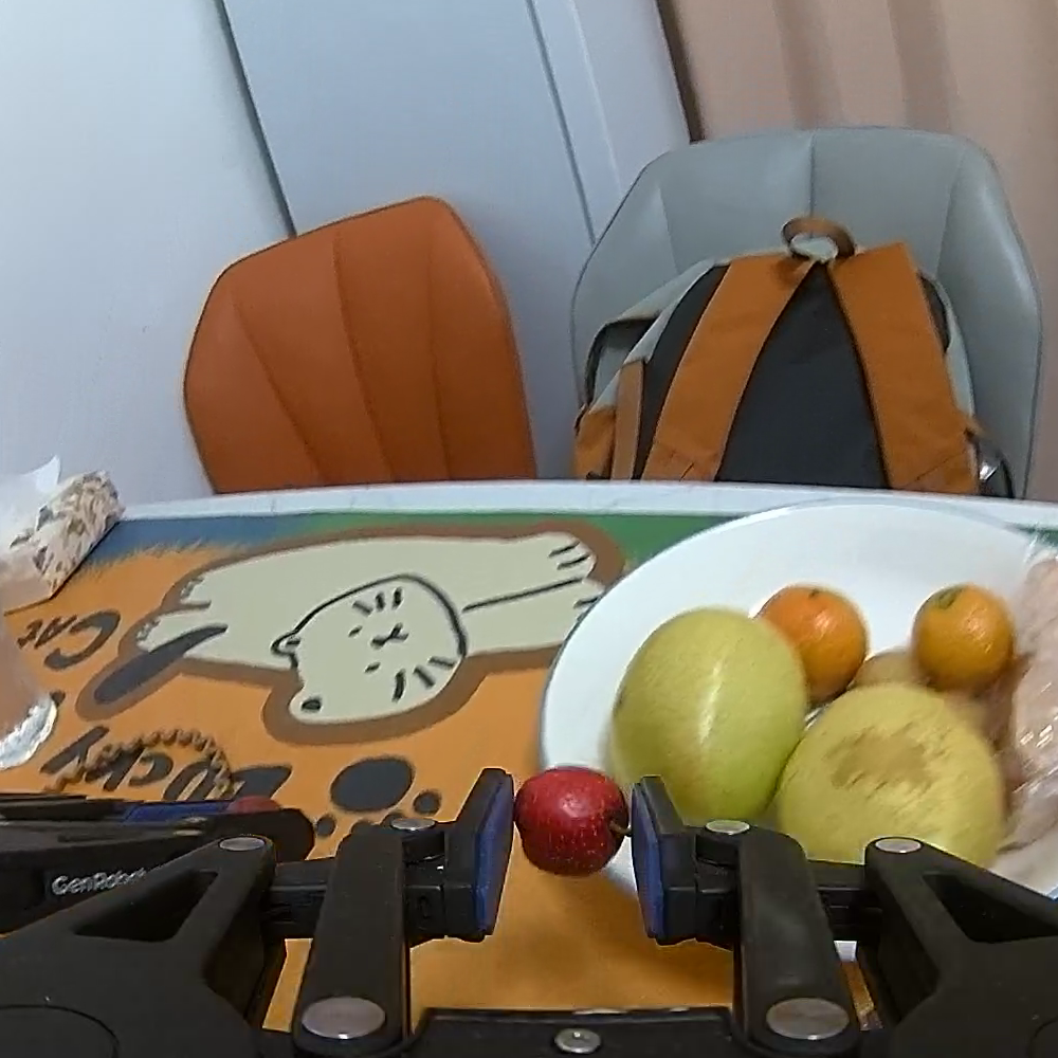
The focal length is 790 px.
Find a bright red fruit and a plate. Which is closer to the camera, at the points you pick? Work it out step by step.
Bright red fruit: pixel (568, 812), depth ≈ 13.2 cm
Plate: pixel (880, 554), depth ≈ 30.8 cm
Depths: 13.2 < 30.8
Closer: bright red fruit
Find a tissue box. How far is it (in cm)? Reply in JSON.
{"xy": [28, 564], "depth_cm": 53.4}
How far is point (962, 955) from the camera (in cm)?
6.3
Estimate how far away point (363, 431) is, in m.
1.077
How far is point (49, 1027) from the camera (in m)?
0.046
